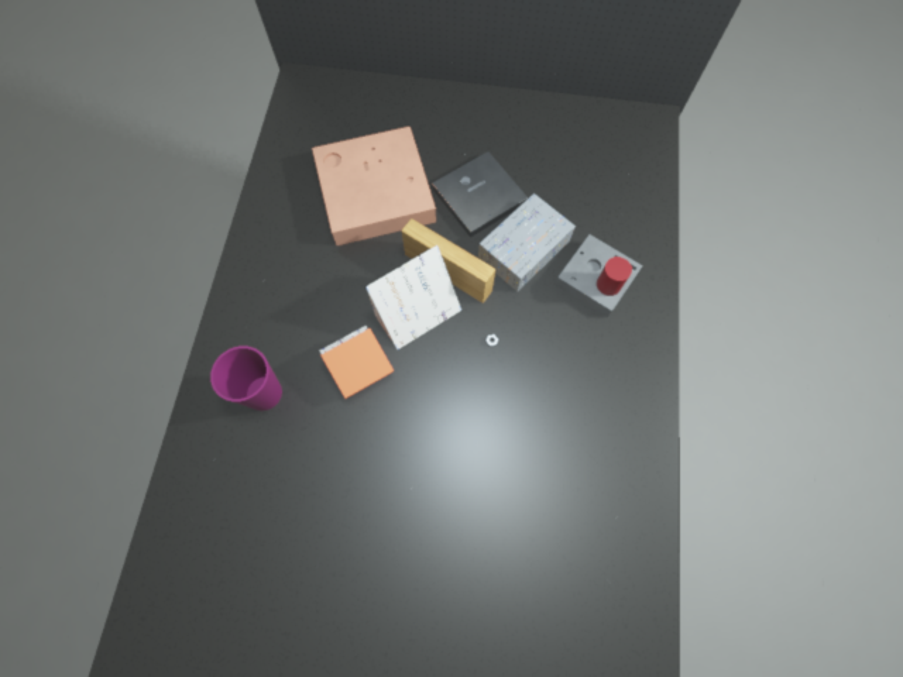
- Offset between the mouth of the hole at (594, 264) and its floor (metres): 0.011
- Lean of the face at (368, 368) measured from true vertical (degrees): 74
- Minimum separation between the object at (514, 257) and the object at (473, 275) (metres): 0.029
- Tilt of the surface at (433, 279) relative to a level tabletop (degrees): 60
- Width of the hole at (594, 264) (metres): 0.024
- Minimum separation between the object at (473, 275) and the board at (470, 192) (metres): 0.065
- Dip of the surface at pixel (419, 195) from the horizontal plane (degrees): 0
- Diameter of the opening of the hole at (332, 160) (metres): 0.032
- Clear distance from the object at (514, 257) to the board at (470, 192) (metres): 0.014
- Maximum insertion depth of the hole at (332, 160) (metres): 0.007
